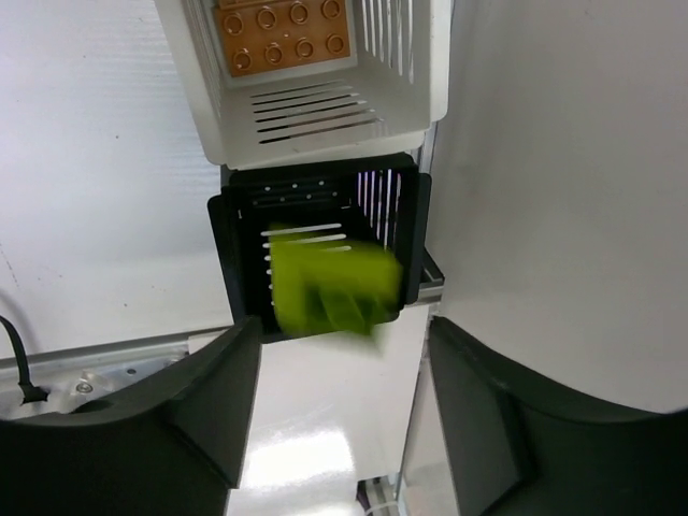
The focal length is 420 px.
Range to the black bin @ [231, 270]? In camera coordinates, the black bin @ [231, 270] has a depth of 0.171m.
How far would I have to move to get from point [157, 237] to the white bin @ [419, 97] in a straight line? Measured in 3D, the distance from point [157, 237] to the white bin @ [419, 97] is 0.190m.
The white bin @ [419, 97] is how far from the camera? From the viewpoint of this photo, the white bin @ [419, 97] is 0.158m away.
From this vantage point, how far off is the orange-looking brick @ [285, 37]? The orange-looking brick @ [285, 37] has a depth from the camera of 0.209m.
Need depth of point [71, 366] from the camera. Looking through the camera, point [71, 366] is about 0.305m away.
